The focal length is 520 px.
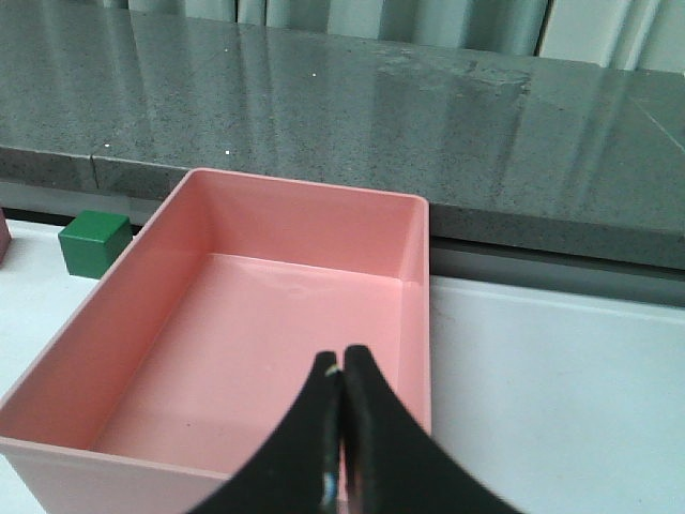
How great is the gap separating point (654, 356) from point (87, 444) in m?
0.49

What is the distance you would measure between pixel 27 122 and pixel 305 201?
0.34 metres

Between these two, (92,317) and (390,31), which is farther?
(390,31)

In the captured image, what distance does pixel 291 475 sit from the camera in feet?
0.23

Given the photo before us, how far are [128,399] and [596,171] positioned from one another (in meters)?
0.54

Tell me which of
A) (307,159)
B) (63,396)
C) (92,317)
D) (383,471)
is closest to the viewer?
(383,471)

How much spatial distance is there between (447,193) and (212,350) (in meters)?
0.28

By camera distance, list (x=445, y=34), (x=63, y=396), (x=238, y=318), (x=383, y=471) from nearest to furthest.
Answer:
(x=383, y=471) < (x=63, y=396) < (x=238, y=318) < (x=445, y=34)

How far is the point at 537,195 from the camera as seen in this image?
549 millimetres

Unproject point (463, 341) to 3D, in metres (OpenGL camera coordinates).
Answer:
(0.111, -0.090, -0.496)

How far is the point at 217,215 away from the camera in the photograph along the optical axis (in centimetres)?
53.9

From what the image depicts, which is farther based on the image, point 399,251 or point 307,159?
point 307,159

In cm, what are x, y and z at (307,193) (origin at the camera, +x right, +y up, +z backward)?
(-3.8, 5.1, -51.2)

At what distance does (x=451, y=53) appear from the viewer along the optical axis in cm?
101.6

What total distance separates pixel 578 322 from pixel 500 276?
89 mm

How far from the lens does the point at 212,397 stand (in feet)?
1.36

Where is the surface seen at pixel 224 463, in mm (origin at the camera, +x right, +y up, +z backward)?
(-86, -152, -370)

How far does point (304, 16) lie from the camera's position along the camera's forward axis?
106.3cm

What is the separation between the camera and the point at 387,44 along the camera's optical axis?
103.3 centimetres

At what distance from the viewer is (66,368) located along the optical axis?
0.34 m

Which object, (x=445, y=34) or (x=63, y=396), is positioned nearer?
(x=63, y=396)

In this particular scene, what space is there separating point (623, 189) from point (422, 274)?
29.7 cm

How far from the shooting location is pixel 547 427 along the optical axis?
0.42 metres
